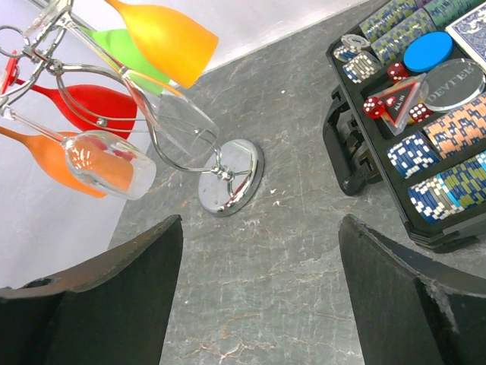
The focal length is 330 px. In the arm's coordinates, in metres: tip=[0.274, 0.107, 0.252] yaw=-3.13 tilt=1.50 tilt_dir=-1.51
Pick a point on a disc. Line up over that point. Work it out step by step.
Disc: pixel (224, 195)
Where the gripper would land: (425, 315)
Gap right in the picture ~ -0.262 m
Gap up in the picture ~ 0.225 m
Picture right, in the arm's axes = (cos(yaw), sin(yaw)) = (cos(-3.13), sin(-3.13)) = (-1.000, -0.012)
Picture up, in the arm's axes = (-sin(yaw), cos(yaw)) = (0.012, -1.000)
Move = gap right * picture right + gap up * picture up = -0.262 * (-1.000, -0.012) + 0.225 * (0.012, -1.000) = (0.265, -0.222) m
Target = tip + move = (0.274, 0.107) + (0.265, -0.222) = (0.539, -0.115) m
Distance to move = sqrt(0.265**2 + (-0.222)**2) = 0.346 m
Lined up already (within 0.02 m)? 0.346 >= 0.02, so no
